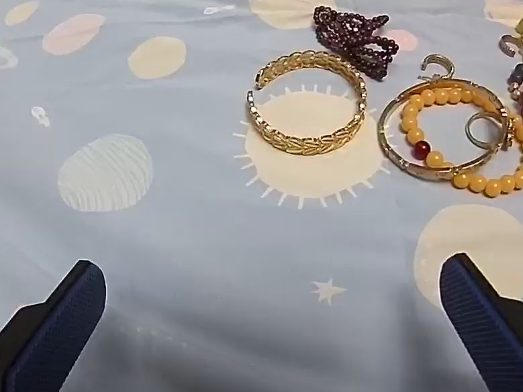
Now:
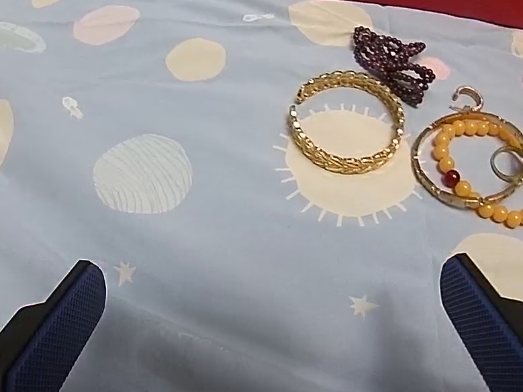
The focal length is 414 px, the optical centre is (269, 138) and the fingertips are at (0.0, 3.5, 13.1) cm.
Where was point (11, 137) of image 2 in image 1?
out of view
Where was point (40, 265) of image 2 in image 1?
[15, 271]
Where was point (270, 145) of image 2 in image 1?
[229, 133]
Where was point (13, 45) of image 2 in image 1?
out of view
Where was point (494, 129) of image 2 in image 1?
[467, 95]
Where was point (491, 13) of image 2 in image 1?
out of view
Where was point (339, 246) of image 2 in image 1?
[301, 229]
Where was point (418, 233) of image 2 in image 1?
[387, 210]
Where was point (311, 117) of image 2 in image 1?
[271, 101]
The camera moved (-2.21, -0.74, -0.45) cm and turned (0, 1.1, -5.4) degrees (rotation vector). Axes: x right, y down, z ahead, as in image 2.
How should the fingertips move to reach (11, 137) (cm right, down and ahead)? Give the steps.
In image 1: out of view, so can't triangulate
Estimated depth ≈ 19.6 cm
Right of the camera ≈ -14.2 cm
Down from the camera ≈ -0.1 cm
Offset = (right, down, depth) - fingertips = (-14.2, -0.1, 19.6) - (0.0, 3.5, 13.1) = (-14.2, -3.6, 6.5) cm
Between the fingers? no
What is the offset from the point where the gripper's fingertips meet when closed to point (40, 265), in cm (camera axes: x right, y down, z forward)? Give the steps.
In image 1: (15, 271)
Lens distortion: too large to triangulate
Estimated depth ≈ 15.3 cm
Right of the camera ≈ -9.9 cm
Down from the camera ≈ 5.5 cm
Offset = (right, down, depth) - fingertips = (-9.9, 5.5, 15.3) - (0.0, 3.5, 13.1) = (-9.9, 2.0, 2.2) cm
Between the fingers? no
